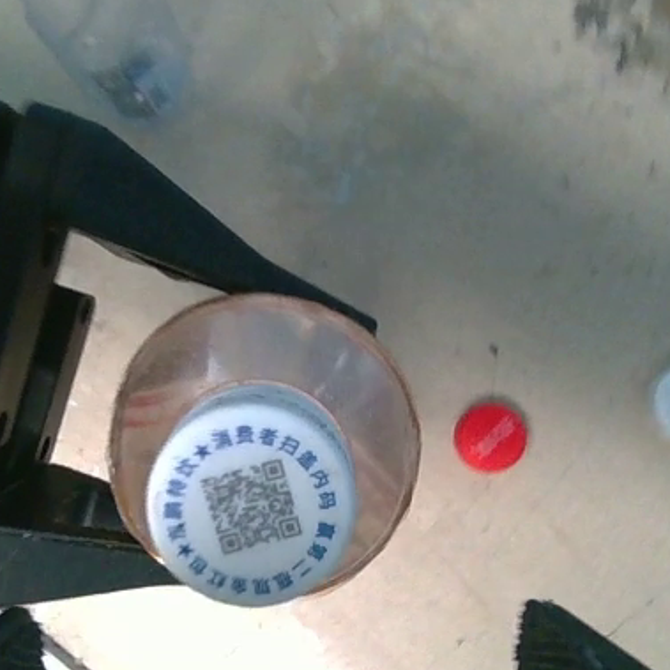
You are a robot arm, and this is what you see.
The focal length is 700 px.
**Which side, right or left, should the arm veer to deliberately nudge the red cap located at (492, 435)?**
right

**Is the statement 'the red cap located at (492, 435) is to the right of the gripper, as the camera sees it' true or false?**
true

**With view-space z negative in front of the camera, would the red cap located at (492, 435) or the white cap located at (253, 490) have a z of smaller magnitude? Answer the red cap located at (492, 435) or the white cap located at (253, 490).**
the white cap

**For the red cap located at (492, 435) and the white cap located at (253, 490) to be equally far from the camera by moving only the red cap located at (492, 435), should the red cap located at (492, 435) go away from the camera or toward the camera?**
toward the camera

